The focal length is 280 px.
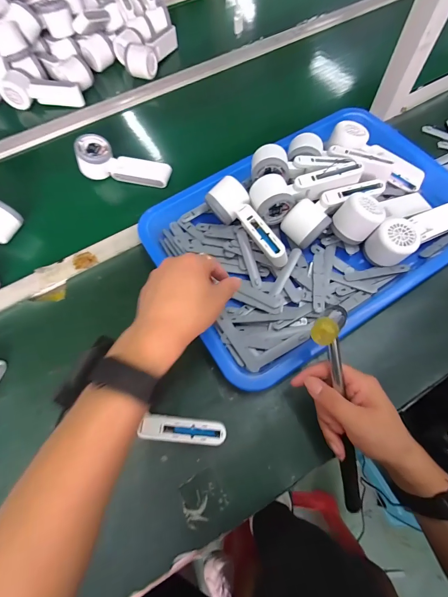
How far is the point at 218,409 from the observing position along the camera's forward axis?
1.201 feet

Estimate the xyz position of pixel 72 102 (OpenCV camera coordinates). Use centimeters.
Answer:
(-34.5, -44.3, 63.8)

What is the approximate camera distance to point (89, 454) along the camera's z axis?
0.616 ft

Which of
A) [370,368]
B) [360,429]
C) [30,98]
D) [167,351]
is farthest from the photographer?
[30,98]

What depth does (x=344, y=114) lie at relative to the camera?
506 millimetres

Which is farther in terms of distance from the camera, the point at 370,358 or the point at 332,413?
the point at 370,358

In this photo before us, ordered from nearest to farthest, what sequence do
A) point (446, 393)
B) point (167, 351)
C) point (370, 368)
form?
point (167, 351) < point (370, 368) < point (446, 393)

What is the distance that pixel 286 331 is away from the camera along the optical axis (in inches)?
14.92

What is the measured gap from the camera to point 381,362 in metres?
0.377

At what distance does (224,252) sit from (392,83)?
441 mm

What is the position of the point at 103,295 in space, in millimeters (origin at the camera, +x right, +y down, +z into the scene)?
(-195, -5, 454)

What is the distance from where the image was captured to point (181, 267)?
265mm

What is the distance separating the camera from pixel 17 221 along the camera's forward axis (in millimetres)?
487

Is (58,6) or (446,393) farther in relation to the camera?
(58,6)

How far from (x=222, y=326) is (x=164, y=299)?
0.501 feet

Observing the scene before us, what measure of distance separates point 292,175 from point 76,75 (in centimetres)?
54.4

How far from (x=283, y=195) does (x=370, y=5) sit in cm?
70.8

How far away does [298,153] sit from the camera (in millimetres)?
459

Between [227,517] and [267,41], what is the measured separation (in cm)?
98.5

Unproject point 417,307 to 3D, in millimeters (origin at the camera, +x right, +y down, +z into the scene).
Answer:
(271, 12, 395)

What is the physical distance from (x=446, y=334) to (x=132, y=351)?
40.1 centimetres

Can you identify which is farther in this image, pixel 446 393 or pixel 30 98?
pixel 30 98

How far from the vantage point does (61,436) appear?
19.5 cm
